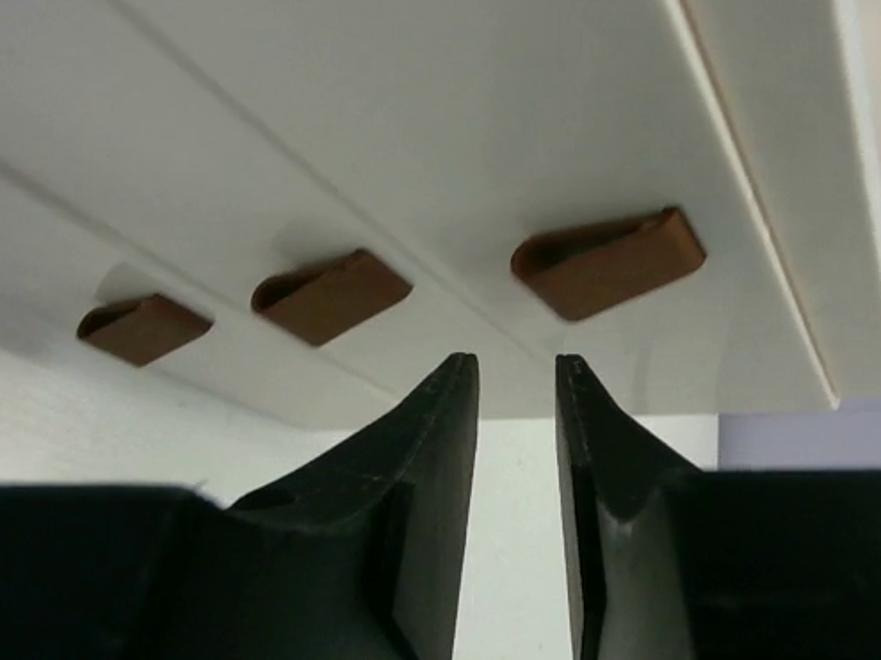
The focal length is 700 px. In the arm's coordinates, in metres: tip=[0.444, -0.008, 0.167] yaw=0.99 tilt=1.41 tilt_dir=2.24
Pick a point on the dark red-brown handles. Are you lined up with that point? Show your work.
Dark red-brown handles: pixel (606, 262)
Where the gripper would land if it went straight down: (61, 423)
Offset right in the picture ≈ -0.007 m, ignoring height (the point only appears right of the landing spot because of the viewpoint)
Offset up in the picture ≈ 0.018 m
Picture right, in the arm's axes = (cos(yaw), sin(yaw)) = (cos(0.99), sin(0.99)) = (0.549, 0.836)
Picture up, in the arm's axes = (-sin(yaw), cos(yaw)) = (-0.836, 0.549)
Move = offset right * picture right + offset up * picture up = -0.007 * (0.549, 0.836) + 0.018 * (-0.836, 0.549) = (-0.019, 0.004) m
Target = tip + move = (0.444, -0.008) + (-0.019, 0.004) = (0.425, -0.004) m
Length of the move = sqrt((-0.019)^2 + 0.004^2) = 0.019 m
Lined up (within 0.02 m)? 0.019 < 0.02, so yes
